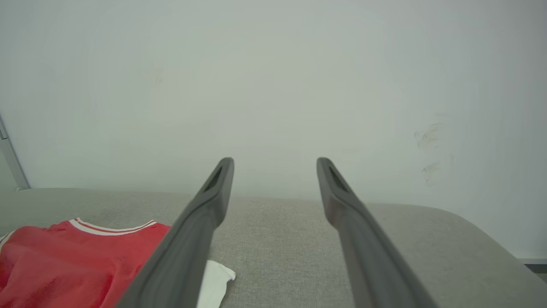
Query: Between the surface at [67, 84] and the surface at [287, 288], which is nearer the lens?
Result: The surface at [287, 288]
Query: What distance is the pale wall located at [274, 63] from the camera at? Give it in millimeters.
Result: Roughly 533 mm
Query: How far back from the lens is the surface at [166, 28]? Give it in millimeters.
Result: Roughly 534 mm
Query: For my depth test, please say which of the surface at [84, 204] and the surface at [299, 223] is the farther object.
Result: The surface at [84, 204]
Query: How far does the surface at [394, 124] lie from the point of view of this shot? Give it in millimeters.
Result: Roughly 545 mm
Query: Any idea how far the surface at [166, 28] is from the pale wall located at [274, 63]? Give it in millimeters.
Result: Roughly 301 mm
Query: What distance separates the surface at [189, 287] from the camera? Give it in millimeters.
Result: Roughly 60 mm
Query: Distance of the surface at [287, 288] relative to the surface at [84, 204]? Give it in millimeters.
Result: Roughly 460 mm
